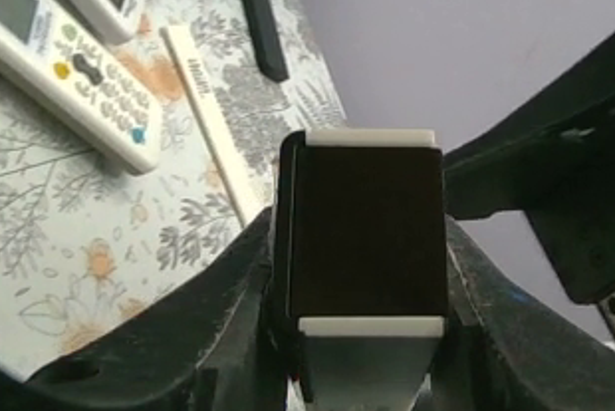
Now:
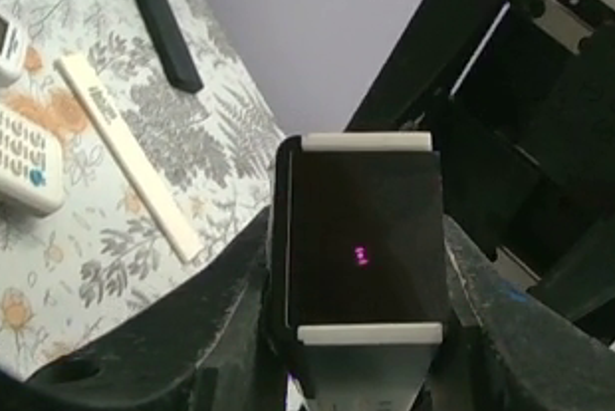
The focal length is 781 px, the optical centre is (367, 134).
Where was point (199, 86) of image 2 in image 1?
[284, 76]
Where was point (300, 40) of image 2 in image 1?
[383, 48]
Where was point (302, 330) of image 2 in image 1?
moved
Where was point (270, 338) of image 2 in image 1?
on the gripper
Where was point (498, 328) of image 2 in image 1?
on the gripper
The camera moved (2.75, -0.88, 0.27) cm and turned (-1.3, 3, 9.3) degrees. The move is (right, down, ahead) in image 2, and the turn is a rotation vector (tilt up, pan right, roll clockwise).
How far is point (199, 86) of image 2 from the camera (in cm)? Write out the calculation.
Same point in image 1: (284, 76)
Lens distortion: small
With the camera's turn undone = (284, 76) rotated by (1.3, -3, -9.3) degrees = (233, 75)
Parallax in x = 233 - 199 = 34 px
Pixels from centre = 233 - 367 = -134 px
Depth = (focal length * move right - pixels from centre * move ahead) / parallax = (781 * 2.75 - (-134) * 0.27) / 34 = (2147.75 - (-36.18)) / 34 = 2183.93 / 34 = 64.2 cm
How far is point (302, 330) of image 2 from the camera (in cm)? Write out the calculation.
Same point in image 1: it moved, so can't triangulate
Estimated depth ~ 9.7 cm
